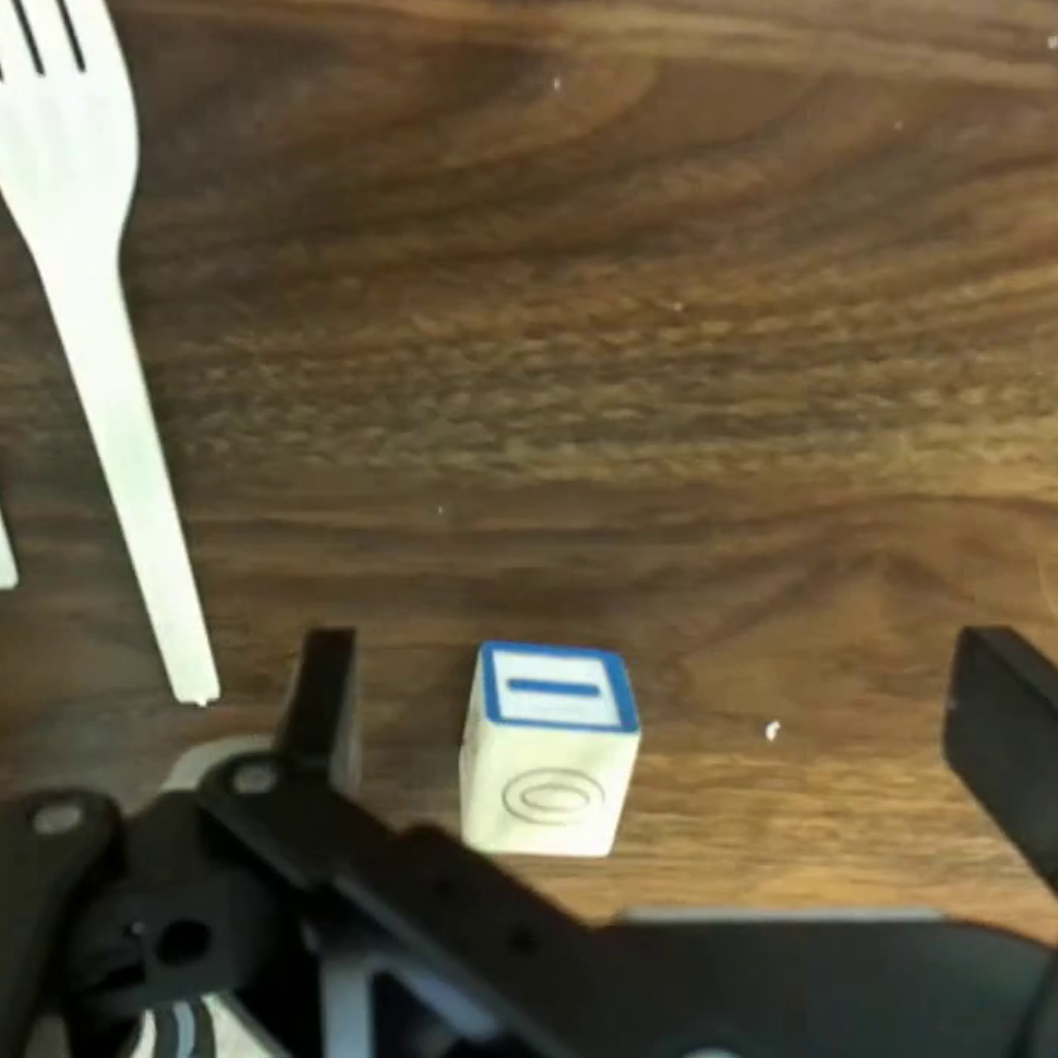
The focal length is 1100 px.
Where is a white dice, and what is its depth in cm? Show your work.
Location: (549, 744)
Edge pixels: (540, 853), (558, 648)
Span in pixels = √((558 - 540)² + (853 - 648)²) = 206 px
Real span ≈ 4.0 cm
Distance from the camera = focal length · real span / span in pixels = 1100 · 4.0 / 206 = 21.4 cm
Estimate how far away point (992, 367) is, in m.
0.201
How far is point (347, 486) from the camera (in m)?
0.205
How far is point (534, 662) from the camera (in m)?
0.217
